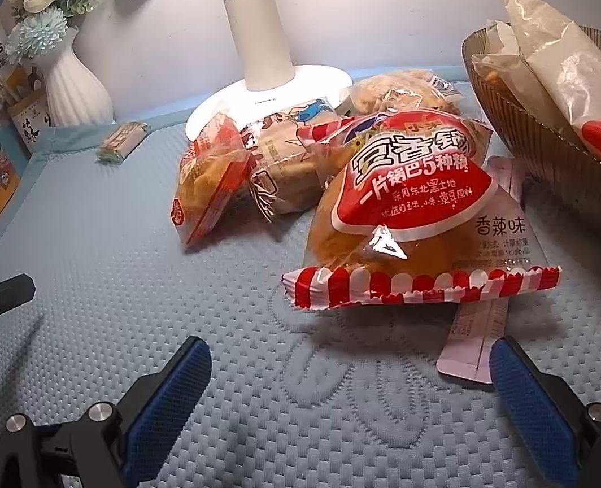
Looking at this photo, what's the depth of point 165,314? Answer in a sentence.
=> The camera is separated from point 165,314 by 17.4 cm.
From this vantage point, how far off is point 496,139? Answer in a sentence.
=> The z-distance from the camera to point 496,139 is 20.6 cm.
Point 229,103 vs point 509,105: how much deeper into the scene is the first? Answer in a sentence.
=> Behind point 509,105, at a greater camera distance, sits point 229,103, by 19.7 cm.
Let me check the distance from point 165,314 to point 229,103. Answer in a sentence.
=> Point 165,314 and point 229,103 sit about 21.7 cm from each other.
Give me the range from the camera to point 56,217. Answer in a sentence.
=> The scene depth at point 56,217 is 29.2 cm.
